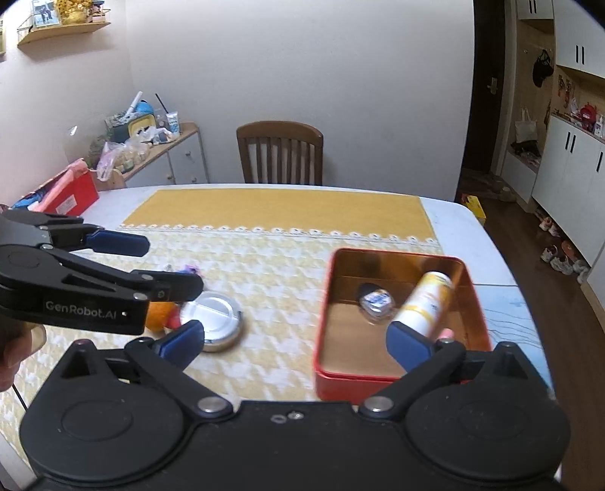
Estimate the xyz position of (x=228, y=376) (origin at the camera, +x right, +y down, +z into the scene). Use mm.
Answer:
(-77, 132, 288)

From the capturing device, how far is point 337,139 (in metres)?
1.171

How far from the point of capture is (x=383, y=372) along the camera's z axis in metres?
0.281

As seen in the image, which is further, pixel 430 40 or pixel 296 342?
pixel 430 40

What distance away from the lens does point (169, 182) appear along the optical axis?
3.345 ft

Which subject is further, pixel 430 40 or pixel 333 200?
pixel 430 40

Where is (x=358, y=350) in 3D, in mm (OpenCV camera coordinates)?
(70, 106, 305)

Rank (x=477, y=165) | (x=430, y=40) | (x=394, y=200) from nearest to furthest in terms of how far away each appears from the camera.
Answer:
(x=394, y=200), (x=430, y=40), (x=477, y=165)

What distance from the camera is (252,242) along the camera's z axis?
478 millimetres

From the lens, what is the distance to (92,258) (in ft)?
1.559

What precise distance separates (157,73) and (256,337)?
1351mm

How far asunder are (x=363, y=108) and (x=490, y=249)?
88.7 cm

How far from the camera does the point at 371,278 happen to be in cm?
38.0

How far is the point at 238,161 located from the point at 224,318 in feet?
3.745

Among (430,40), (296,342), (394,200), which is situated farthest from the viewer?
(430,40)

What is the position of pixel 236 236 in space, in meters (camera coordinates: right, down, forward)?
(-0.109, -0.039, 0.497)

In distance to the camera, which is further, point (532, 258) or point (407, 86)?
point (532, 258)

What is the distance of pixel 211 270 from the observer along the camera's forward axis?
16.92 inches

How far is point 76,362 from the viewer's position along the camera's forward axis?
0.212 feet

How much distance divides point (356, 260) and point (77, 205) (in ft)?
2.588

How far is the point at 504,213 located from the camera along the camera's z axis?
1917 mm

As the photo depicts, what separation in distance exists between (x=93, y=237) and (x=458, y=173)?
4.658 feet

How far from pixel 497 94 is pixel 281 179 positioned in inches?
100.22
